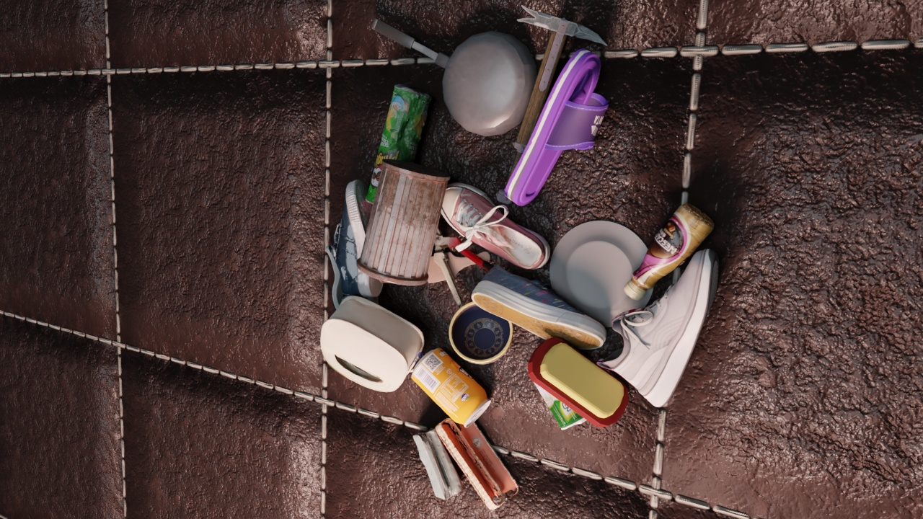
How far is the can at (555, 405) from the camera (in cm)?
112.3
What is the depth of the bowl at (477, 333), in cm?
118.1
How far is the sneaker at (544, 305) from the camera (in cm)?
112.2
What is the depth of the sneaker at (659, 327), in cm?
101.2
